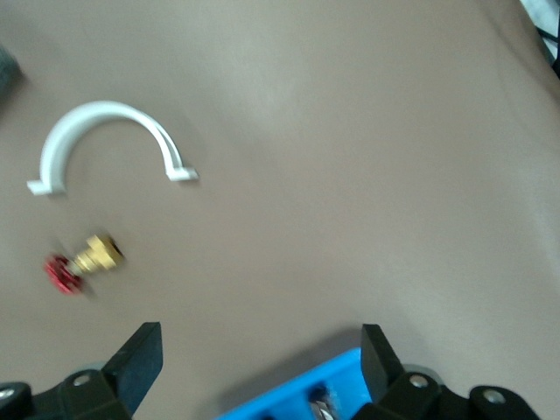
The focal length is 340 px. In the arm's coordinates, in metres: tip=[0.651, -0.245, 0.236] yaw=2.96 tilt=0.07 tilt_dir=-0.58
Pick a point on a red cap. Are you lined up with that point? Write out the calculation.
Red cap: pixel (62, 275)
Where the gripper would land: (287, 252)
Offset right in the image: about -0.263 m
Offset up in the image: about -0.018 m
Image right, in the arm's axes = (cos(yaw), sin(yaw)) = (cos(2.96), sin(2.96)) = (-0.984, 0.181)
Image up, in the arm's axes = (-sin(yaw), cos(yaw)) = (-0.181, -0.984)
Move = offset right * image right + offset up * image up = -0.263 * (-0.984, 0.181) + (-0.018) * (-0.181, -0.984) = (0.262, -0.030) m
Target = tip + move = (0.651, -0.245) + (0.262, -0.030) = (0.913, -0.275) m
Length of the move = sqrt(0.262^2 + (-0.030)^2) = 0.264 m
Lined up (within 0.02 m)? 0.264 >= 0.02, so no
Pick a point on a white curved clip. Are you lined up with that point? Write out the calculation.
White curved clip: pixel (107, 110)
Where the gripper would land: (287, 252)
Offset right in the image: about -0.203 m
Offset up in the image: about 0.172 m
Image right, in the arm's axes = (cos(yaw), sin(yaw)) = (cos(2.96), sin(2.96)) = (-0.984, 0.181)
Image up, in the arm's axes = (-sin(yaw), cos(yaw)) = (-0.181, -0.984)
Move = offset right * image right + offset up * image up = -0.203 * (-0.984, 0.181) + 0.172 * (-0.181, -0.984) = (0.169, -0.206) m
Target = tip + move = (0.651, -0.245) + (0.169, -0.206) = (0.820, -0.451) m
Length of the move = sqrt(0.169^2 + (-0.206)^2) = 0.266 m
Lined up (within 0.02 m)? 0.266 >= 0.02, so no
